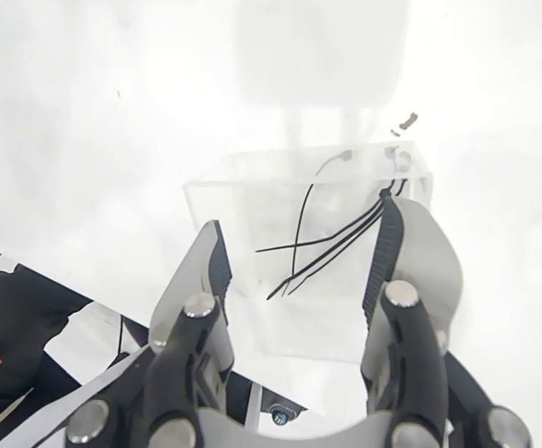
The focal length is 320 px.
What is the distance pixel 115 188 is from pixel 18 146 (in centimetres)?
6.2

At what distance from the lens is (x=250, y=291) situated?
0.651ft

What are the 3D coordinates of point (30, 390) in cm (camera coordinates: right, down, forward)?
(-50.2, 35.2, 72.7)

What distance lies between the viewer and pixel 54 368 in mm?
786

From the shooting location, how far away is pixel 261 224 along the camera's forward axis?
17.4 cm

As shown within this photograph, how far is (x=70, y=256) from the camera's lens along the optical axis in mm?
231

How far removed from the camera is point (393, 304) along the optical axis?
0.08 metres

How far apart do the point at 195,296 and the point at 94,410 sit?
3.3 centimetres

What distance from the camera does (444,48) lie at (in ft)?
0.38

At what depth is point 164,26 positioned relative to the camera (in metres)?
0.14

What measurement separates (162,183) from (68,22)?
82 millimetres

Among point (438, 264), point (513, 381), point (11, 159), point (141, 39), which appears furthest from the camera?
point (11, 159)

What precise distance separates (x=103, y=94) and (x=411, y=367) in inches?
7.02

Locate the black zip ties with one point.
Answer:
[342, 241]

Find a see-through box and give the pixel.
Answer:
(270, 174)

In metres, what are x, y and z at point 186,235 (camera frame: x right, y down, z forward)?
(-0.048, 0.007, 0.193)

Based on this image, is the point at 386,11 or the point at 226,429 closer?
the point at 226,429

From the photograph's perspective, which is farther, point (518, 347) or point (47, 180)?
point (47, 180)

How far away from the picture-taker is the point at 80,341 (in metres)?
1.53
